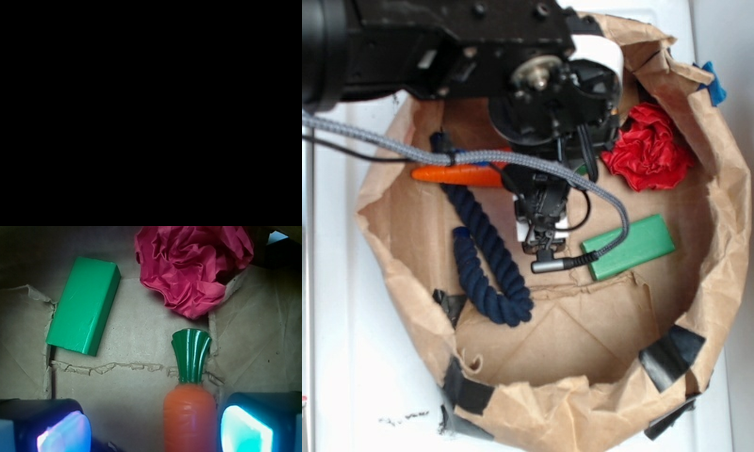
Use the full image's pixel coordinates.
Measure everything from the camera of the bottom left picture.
How much is the width of the green block at x=85, y=305? Round it. Tell me briefly.
Answer:
0.03 meters or so.
When you look at this picture and think about how far things are from the camera, which would you say is nearer, the toy carrot at x=189, y=425 or the green block at x=85, y=305? Answer in a sentence.
Answer:
I'd say the toy carrot.
Guess the length of the green block at x=85, y=305. Round it. Answer in a sentence.
Answer:
It's 0.06 meters long.
how far away is the red crumpled paper ball at x=195, y=260 from the camera in this shot
Round it. Answer in a sentence.
Answer:
I'd say 0.09 meters.
